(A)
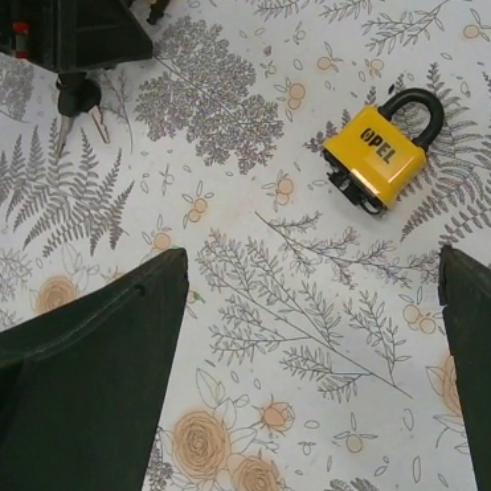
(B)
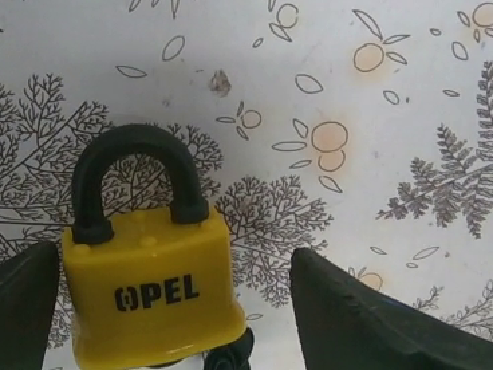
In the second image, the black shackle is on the left.
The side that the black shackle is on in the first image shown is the right.
